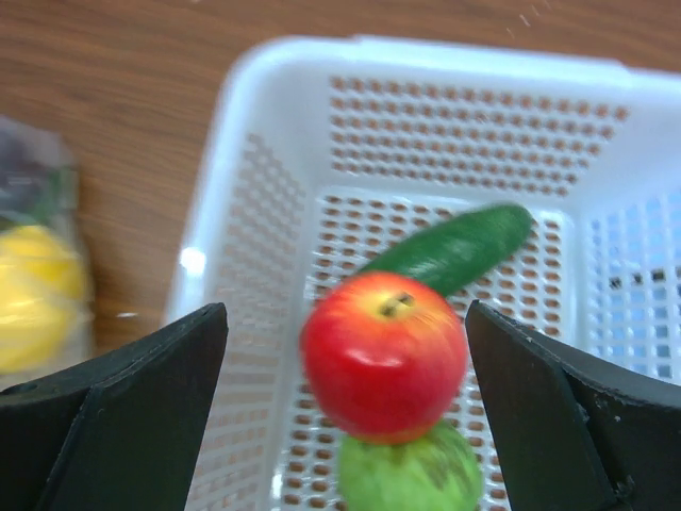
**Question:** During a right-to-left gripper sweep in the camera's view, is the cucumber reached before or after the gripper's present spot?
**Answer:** before

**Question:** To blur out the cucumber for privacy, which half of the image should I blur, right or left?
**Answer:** right

